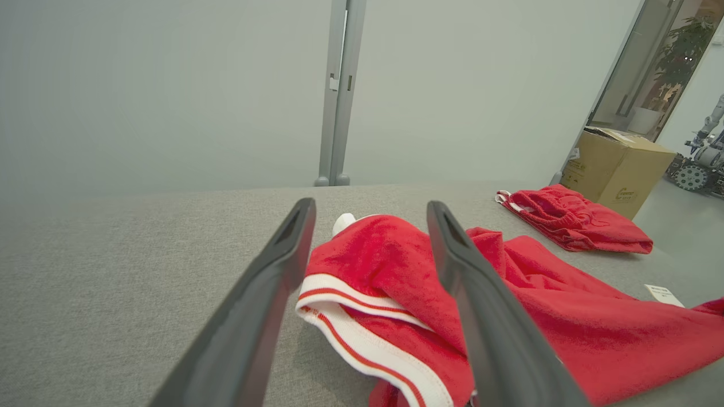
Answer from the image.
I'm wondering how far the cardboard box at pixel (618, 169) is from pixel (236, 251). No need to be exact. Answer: Somewhere around 115 centimetres.
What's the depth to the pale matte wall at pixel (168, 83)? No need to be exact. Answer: It's about 42 centimetres away.
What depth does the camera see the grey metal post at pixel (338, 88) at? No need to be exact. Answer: The depth is 55 centimetres.
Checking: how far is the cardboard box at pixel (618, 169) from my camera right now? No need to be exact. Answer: 88 centimetres or so.
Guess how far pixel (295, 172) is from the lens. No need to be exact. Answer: It's 61 centimetres away.
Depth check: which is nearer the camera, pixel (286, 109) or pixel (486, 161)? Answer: Pixel (286, 109), it seems.
